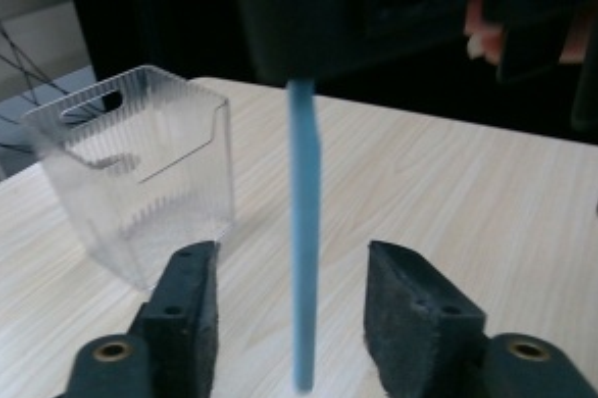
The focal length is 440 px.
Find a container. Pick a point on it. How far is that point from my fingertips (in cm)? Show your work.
Where the fingertips would meet: at (295, 274), depth ~ 11.4 cm
Container: at (131, 137), depth ~ 34.8 cm
Forward = object depth - fingertip depth = 34.8 - 11.4 = 23.4 cm
Right of the fingertips ~ -10.8 cm
Down from the fingertips ~ -9.2 cm
Distance = sqrt(forward**2 + right**2 + down**2) = sqrt(23.4**2 + (-10.8)**2 + (-9.2)**2) = 27.4 cm
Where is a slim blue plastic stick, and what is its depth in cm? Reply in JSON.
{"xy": [301, 123], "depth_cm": 9.6}
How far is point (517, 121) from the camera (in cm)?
82.0
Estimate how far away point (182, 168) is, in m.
0.286
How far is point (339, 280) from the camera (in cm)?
30.9
